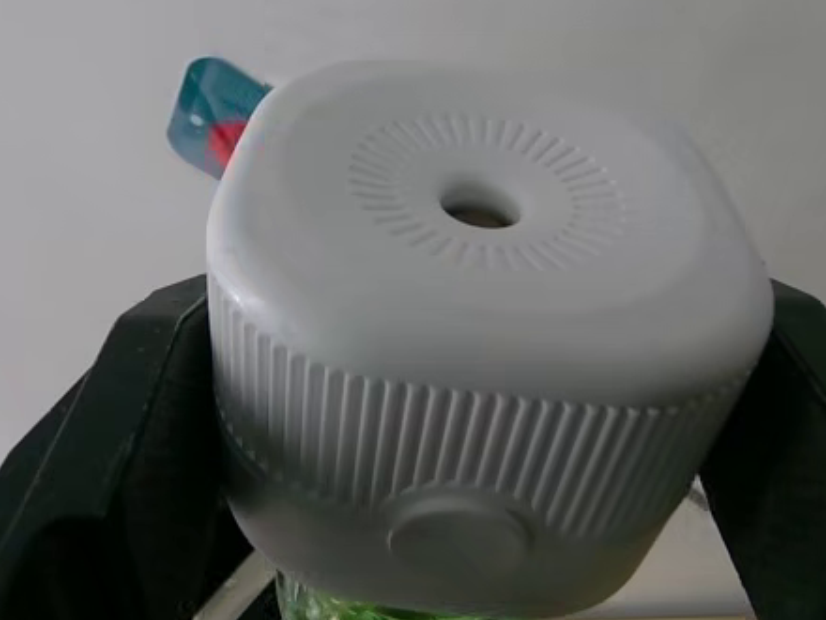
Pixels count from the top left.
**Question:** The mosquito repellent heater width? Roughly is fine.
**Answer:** Roughly 50 millimeters

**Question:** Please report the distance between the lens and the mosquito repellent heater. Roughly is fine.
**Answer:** Roughly 64 millimeters

